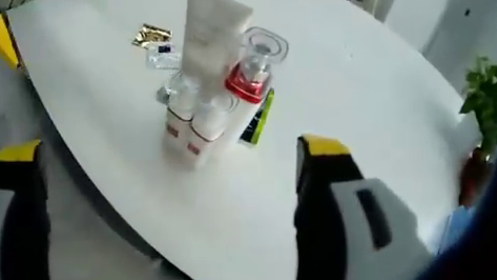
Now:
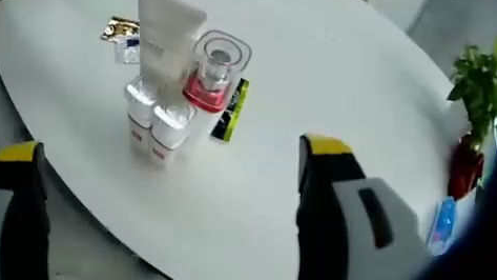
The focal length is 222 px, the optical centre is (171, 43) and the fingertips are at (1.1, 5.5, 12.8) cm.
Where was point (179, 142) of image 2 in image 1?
[218, 134]
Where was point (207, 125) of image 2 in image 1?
[240, 125]
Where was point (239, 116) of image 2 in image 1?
[265, 122]
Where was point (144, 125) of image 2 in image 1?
[184, 117]
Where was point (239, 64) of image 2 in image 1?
[278, 55]
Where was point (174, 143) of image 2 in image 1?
[214, 135]
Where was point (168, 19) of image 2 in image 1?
[215, 14]
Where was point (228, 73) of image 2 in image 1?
[268, 65]
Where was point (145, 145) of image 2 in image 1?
[181, 140]
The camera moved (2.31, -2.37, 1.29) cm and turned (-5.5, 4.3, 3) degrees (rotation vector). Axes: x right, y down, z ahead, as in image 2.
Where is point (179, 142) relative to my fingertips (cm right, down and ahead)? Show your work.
Same point in image 1: (218, 134)
Lens distortion: small
Corrected for the turn = (218, 134) rotated by (5.5, -4.3, -3) degrees = (203, 107)
Disparity in y = 107 - 142 = -35 px
Pixels from centre = 107 - 43 = 64 px
Depth = (focal length × move down - pixels from centre × move ahead) / disparity = (222 × (-2.37) - 64 × 1.29) / (-35) = (-526.14 - 82.56) / (-35) = -608.7 / (-35) = 17.4 cm
Right of the camera ≈ 0.7 cm
Down from the camera ≈ 8.4 cm
Offset = (right, down, depth) - fingertips = (0.7, 8.4, 17.4) - (1.1, 5.5, 12.8) = (-0.4, 2.9, 4.6) cm
Is that point where the fingertips would close? no
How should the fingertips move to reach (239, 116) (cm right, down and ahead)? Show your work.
Same point in image 1: (265, 122)
Lens distortion: too large to triangulate
Estimated depth ≈ 29.2 cm
Right of the camera ≈ 9.6 cm
Down from the camera ≈ 10.4 cm
Offset = (right, down, depth) - fingertips = (9.6, 10.4, 29.2) - (1.1, 5.5, 12.8) = (8.5, 4.9, 16.4) cm
Is that point where the fingertips would close? no
